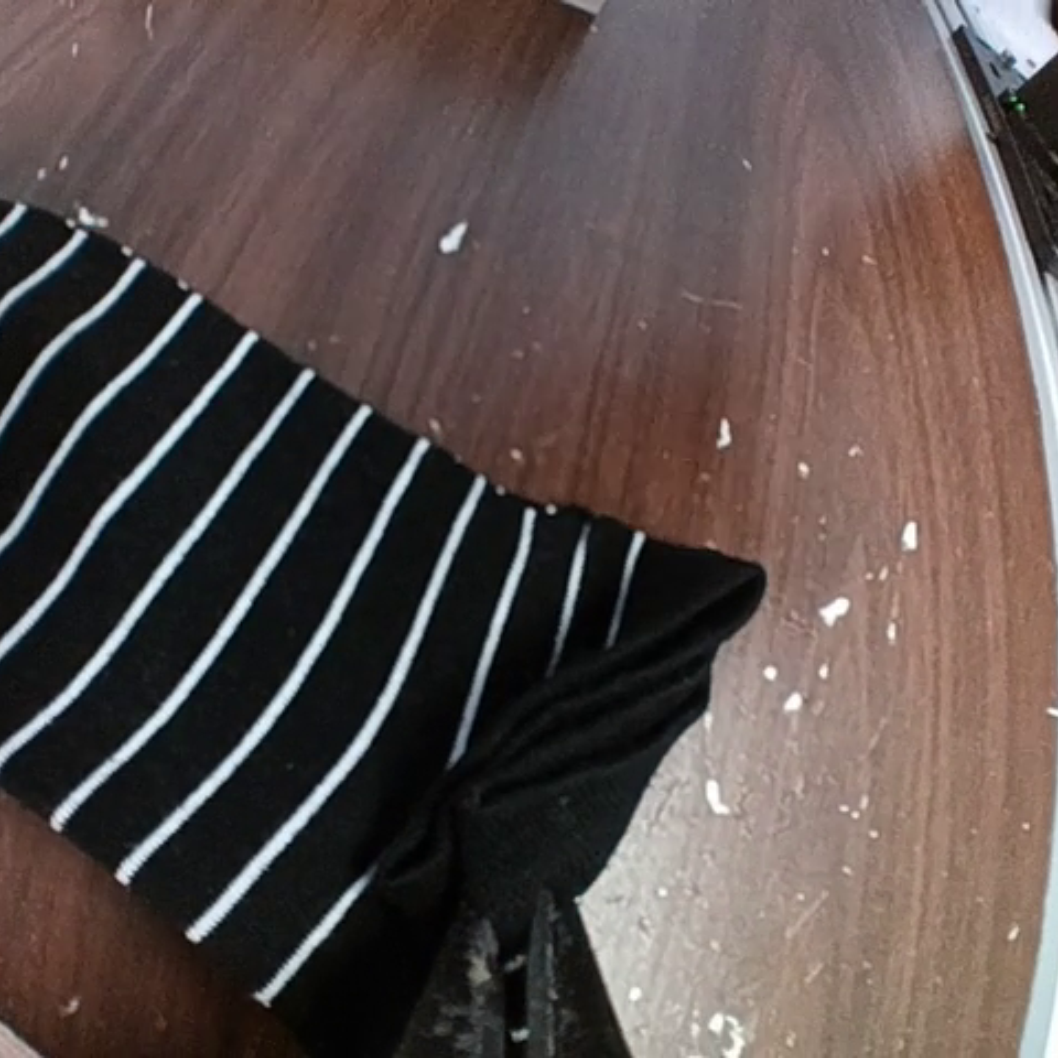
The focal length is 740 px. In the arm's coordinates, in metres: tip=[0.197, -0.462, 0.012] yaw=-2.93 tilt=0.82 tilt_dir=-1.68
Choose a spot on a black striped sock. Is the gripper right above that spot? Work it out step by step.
Black striped sock: pixel (179, 620)
Where the gripper would land: (500, 921)
Error right in the picture ≈ -0.046 m
Error up in the picture ≈ 0.041 m
Picture right, in the arm's axes = (cos(yaw), sin(yaw)) = (cos(-2.93), sin(-2.93)) = (-0.978, -0.210)
Picture up, in the arm's axes = (-sin(yaw), cos(yaw)) = (0.210, -0.978)
Move = error right × picture right + error up × picture up = -0.046 × (-0.978, -0.210) + 0.041 × (0.210, -0.978) = (0.054, -0.030) m
Target = tip + move = (0.197, -0.462) + (0.054, -0.030) = (0.251, -0.492) m
Length of the move = √(0.054² + (-0.030)²) = 0.062 m
Lined up (within 0.02 m)? 0.062 ≥ 0.02, so no
